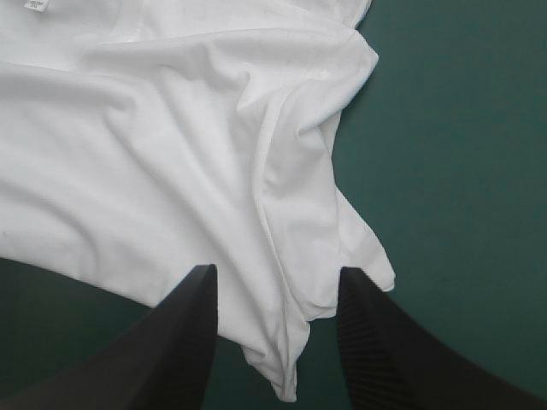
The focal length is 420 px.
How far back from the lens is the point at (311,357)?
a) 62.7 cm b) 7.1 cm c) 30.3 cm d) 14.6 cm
c

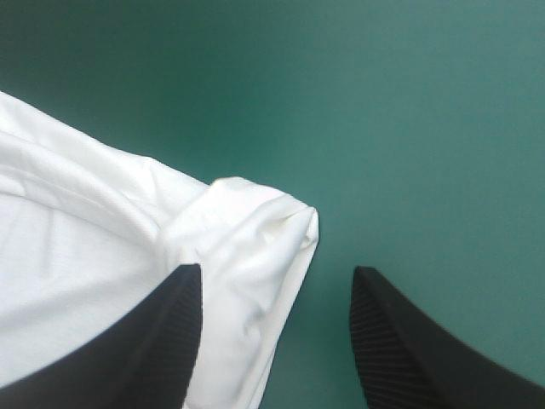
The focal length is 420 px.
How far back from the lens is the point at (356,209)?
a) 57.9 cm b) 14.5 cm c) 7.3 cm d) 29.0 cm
d

